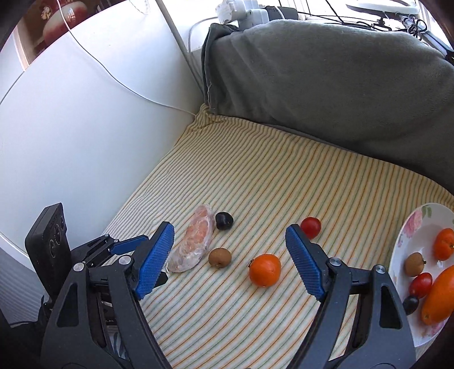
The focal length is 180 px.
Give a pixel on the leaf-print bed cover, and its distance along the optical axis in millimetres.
leaf-print bed cover not found
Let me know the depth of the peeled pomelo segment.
199 millimetres
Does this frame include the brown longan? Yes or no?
yes
